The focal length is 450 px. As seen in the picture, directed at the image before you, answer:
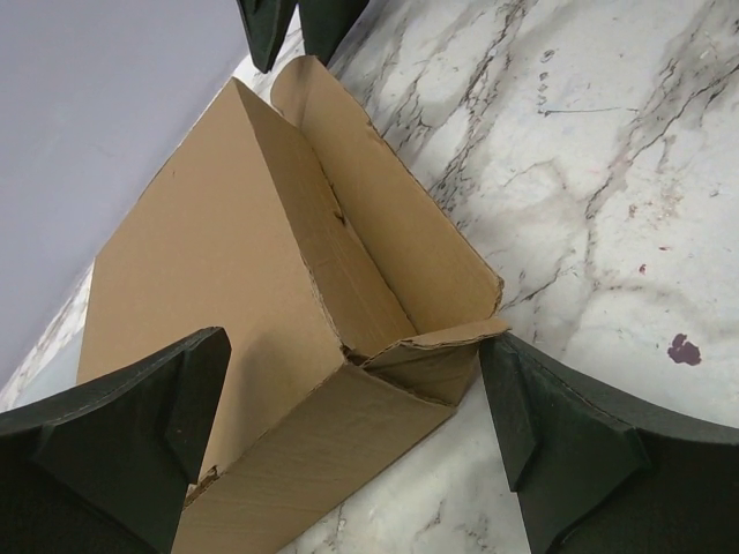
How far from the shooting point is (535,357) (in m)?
0.113

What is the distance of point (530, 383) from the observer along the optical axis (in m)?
0.107

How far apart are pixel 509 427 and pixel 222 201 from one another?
0.167 metres

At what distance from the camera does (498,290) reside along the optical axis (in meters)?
0.156

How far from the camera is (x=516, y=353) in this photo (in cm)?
11.8

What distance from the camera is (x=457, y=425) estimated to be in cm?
16.9

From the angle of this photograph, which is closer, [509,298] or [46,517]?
[46,517]

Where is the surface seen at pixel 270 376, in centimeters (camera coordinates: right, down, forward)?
(-3.3, 3.0, 14.6)

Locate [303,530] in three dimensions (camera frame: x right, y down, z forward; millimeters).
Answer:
(-30, 106, 192)

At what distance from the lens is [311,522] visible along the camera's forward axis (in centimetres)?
18.9

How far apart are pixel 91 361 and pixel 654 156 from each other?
11.57 inches

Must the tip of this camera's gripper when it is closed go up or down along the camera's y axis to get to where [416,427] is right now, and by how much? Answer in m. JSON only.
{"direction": "down", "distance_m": 0.035}

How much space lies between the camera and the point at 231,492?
15.2cm

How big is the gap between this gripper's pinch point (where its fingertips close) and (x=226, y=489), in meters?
0.066

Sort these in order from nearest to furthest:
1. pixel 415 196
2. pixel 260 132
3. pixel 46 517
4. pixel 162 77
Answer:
pixel 46 517 < pixel 415 196 < pixel 260 132 < pixel 162 77

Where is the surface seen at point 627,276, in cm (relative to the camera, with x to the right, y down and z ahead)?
(8.6, -0.2, 15.2)

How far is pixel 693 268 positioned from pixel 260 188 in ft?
0.536

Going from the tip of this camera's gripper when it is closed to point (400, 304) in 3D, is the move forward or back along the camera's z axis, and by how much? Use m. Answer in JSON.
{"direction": "forward", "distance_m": 0.051}

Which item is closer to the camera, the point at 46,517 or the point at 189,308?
the point at 46,517

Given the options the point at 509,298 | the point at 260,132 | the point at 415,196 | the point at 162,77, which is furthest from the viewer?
the point at 162,77

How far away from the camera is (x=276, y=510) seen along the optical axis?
17.2 cm

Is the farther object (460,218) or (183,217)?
(183,217)

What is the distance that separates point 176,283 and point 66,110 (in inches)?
16.73

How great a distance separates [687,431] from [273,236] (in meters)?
0.144

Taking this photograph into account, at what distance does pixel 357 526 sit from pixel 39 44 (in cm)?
56.4

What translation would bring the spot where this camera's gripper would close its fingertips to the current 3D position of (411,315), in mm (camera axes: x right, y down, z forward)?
(23, -5, 44)

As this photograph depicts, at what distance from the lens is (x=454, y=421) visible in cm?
17.0
